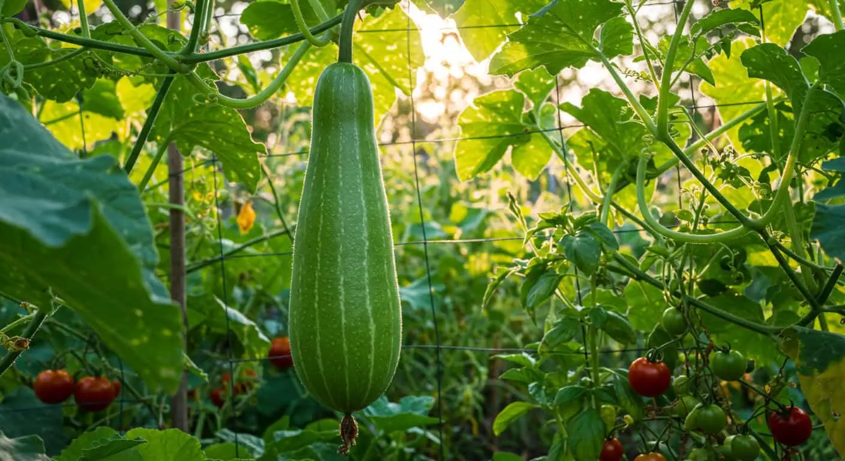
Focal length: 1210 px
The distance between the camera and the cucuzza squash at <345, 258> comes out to 1.20 m.
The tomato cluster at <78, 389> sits 1.85 m from the camera.
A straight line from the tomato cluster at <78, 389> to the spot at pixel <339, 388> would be 0.78 m long.
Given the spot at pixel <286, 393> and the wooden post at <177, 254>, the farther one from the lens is the spot at pixel <286, 393>.
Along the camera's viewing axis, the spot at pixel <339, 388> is 1.22 m out.
